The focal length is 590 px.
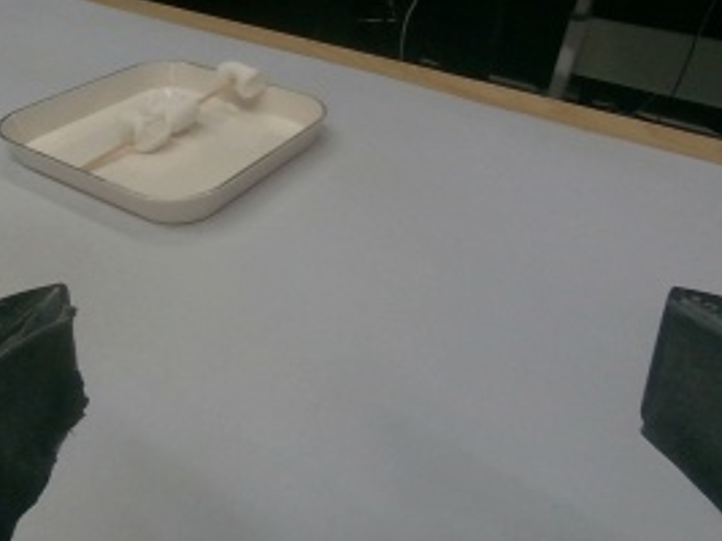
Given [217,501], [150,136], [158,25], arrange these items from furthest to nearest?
1. [158,25]
2. [150,136]
3. [217,501]

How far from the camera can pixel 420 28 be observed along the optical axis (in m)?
1.831

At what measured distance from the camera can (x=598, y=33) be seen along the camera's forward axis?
1.571 meters

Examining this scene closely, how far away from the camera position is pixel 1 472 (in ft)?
0.210

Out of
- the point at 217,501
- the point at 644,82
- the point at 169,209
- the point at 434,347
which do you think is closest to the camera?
the point at 217,501

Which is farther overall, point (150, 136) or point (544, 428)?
point (150, 136)

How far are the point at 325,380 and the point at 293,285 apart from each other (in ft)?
0.179

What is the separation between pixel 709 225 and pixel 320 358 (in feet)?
0.740

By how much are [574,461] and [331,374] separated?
0.278 ft

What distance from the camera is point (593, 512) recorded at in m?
0.182

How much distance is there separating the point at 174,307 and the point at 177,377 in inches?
1.50

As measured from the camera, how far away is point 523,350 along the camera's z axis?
0.235 metres

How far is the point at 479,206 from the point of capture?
1.040 feet

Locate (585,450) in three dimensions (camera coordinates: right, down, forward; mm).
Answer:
(73, 59, 200)

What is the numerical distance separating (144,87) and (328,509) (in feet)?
1.083

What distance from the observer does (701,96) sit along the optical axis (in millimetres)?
1526

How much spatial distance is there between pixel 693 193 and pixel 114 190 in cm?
31.2

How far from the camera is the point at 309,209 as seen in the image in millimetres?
300

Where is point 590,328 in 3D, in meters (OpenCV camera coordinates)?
(0.092, 0.024, 0.249)

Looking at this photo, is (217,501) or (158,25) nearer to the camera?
(217,501)

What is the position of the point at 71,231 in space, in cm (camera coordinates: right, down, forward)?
(-13.8, -1.9, 26.7)

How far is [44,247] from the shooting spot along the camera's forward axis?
0.836 feet

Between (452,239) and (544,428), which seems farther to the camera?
(452,239)
